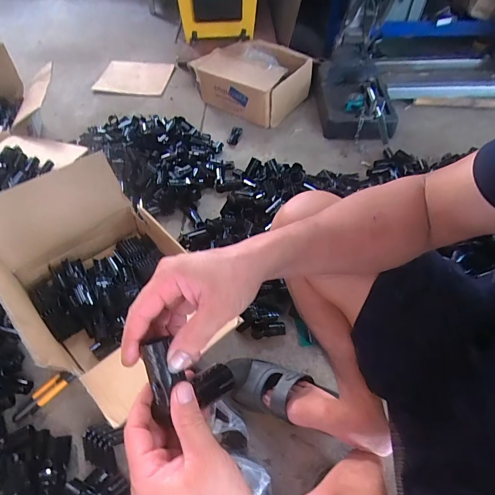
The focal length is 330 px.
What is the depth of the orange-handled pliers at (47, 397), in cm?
72.7
